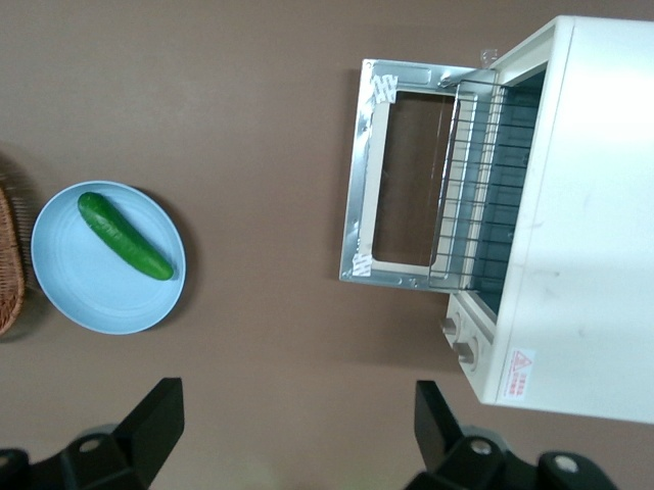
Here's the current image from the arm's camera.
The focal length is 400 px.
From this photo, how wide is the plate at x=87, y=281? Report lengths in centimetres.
21.4
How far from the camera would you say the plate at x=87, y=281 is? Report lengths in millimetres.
579
